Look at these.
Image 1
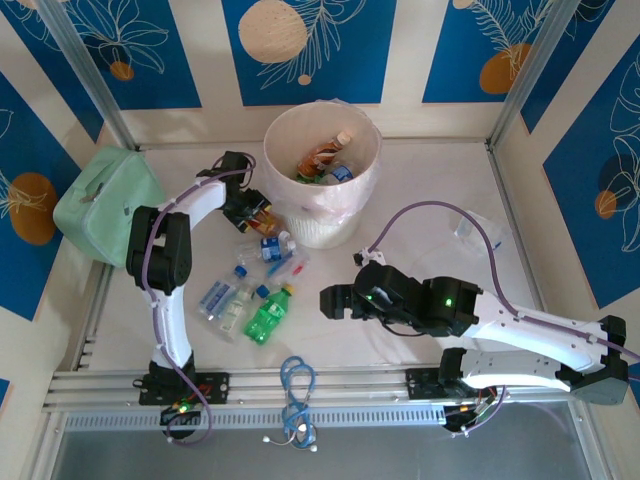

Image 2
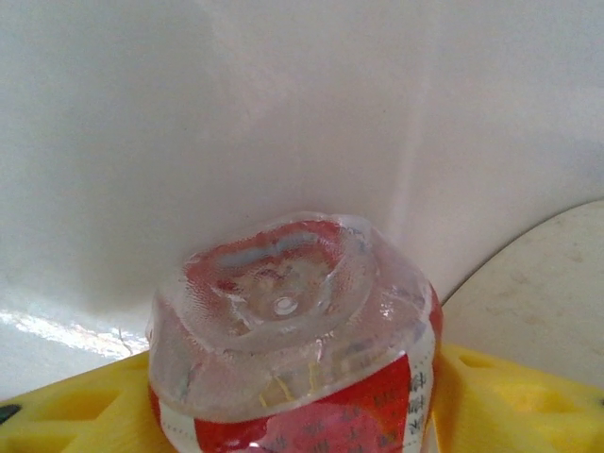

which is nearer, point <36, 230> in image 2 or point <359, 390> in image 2 point <359, 390> in image 2
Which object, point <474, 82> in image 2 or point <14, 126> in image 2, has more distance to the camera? point <474, 82> in image 2
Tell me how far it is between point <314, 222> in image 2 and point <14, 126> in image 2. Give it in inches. 2.7
